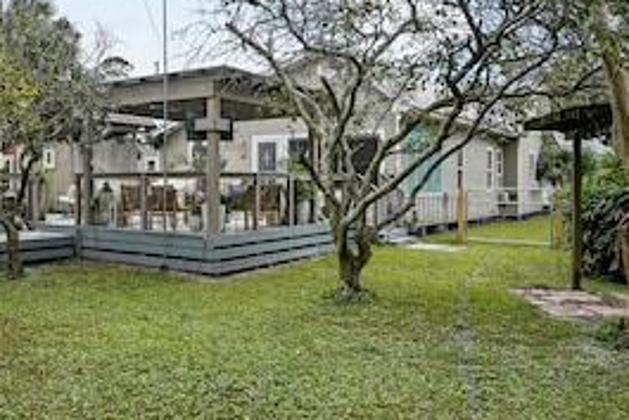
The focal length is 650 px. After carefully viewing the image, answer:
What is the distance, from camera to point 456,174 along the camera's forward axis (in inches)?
733

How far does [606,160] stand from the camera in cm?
1130

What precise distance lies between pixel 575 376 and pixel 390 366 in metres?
1.23

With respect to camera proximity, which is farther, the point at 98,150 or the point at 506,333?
the point at 98,150

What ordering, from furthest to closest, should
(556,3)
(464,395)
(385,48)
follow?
(385,48)
(556,3)
(464,395)

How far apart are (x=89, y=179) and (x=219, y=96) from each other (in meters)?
2.74

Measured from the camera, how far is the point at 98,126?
32.4ft

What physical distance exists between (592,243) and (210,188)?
5355 millimetres

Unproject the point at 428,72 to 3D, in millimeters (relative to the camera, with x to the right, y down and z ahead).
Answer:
(1089, -1449, 7284)

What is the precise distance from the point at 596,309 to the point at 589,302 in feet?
1.44

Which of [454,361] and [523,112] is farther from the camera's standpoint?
[523,112]

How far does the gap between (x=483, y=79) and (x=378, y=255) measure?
5355mm

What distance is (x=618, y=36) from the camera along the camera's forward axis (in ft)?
18.9

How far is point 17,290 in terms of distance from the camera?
734 cm

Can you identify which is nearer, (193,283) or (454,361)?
(454,361)

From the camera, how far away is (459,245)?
46.8 ft

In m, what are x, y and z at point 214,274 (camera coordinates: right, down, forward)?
(-1.41, 0.87, 8.92)

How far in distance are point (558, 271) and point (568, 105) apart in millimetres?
2738

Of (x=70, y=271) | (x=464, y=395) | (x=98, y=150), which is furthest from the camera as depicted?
(x=98, y=150)

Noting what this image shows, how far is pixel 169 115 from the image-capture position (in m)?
11.2

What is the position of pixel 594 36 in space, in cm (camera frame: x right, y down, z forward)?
(209, -139, 585)

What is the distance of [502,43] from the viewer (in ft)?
22.1

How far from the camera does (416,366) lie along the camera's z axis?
5.18 metres
